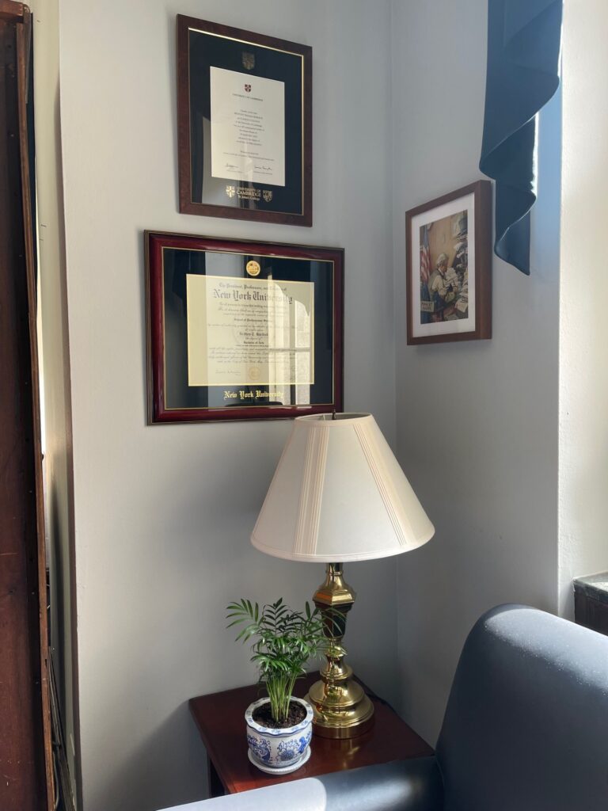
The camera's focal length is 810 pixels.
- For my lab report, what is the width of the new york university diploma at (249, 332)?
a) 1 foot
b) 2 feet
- a)
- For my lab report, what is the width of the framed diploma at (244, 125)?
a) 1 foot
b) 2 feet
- a)
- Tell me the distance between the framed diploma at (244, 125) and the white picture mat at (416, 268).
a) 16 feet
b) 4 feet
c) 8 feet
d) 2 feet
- d)
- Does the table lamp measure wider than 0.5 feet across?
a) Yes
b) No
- a)
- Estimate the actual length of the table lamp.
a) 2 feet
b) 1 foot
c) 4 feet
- a)
